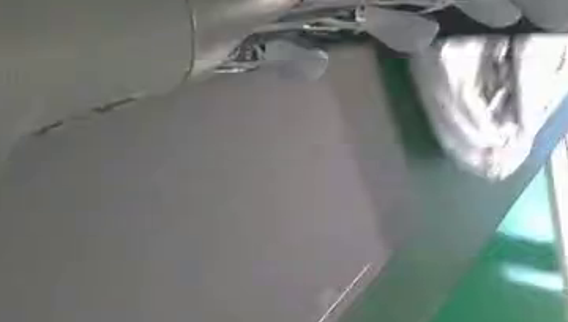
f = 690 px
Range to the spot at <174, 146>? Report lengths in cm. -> The image puts the spot at <174, 146> at a depth of 30.9 centimeters.
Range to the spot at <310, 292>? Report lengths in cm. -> The image puts the spot at <310, 292> at a depth of 38.5 centimeters.
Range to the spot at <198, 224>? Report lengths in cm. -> The image puts the spot at <198, 224> at a depth of 32.1 centimeters.
